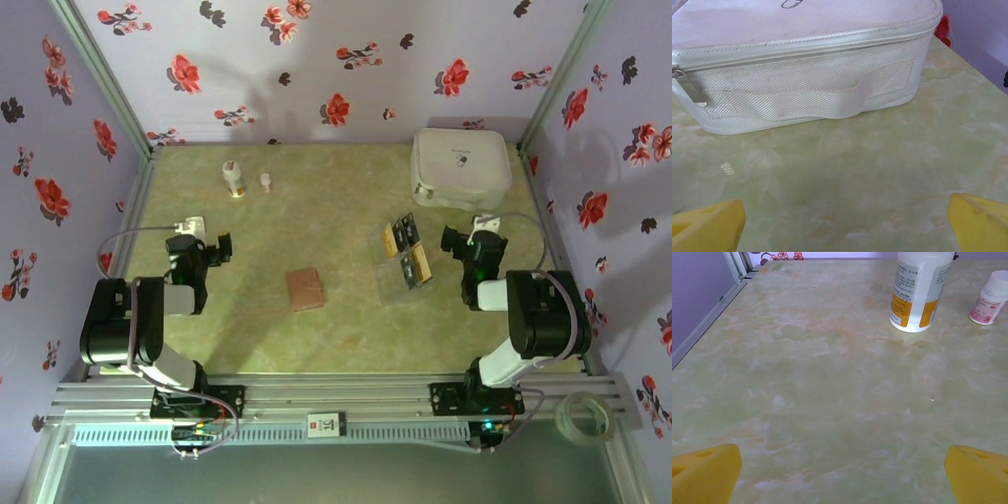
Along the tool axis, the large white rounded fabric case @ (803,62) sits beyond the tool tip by 9.8 cm.
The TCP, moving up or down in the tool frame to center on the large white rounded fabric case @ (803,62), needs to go 5.0 cm up.
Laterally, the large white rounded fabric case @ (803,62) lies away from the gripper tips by 3.2 cm left.
